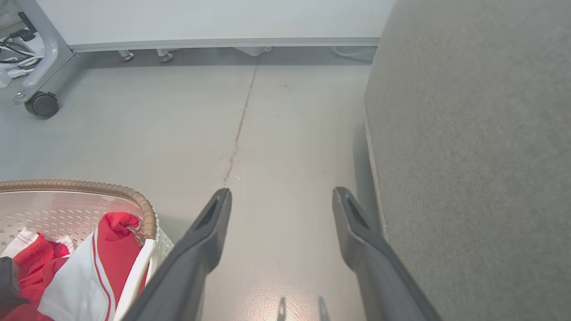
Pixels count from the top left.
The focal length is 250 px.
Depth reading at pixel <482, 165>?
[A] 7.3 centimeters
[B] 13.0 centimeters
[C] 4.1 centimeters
B
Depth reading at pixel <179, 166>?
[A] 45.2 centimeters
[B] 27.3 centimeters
A
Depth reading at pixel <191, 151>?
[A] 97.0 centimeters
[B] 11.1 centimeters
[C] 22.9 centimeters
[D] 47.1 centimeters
D
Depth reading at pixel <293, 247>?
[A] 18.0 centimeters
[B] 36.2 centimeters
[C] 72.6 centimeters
B
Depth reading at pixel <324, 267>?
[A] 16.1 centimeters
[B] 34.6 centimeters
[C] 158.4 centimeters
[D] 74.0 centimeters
B
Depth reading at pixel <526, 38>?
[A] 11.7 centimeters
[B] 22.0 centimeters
A
